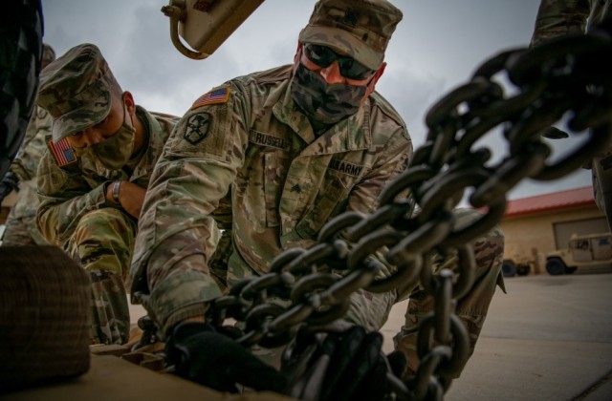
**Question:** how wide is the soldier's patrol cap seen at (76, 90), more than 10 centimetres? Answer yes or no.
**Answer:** Yes.

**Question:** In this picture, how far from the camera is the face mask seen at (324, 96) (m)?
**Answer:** Roughly 1.233 metres.

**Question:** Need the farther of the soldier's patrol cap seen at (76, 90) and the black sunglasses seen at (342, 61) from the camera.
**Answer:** The soldier's patrol cap, I'd say.

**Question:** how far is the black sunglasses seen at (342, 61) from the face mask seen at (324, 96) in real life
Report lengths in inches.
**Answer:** Close to 3.2 inches.

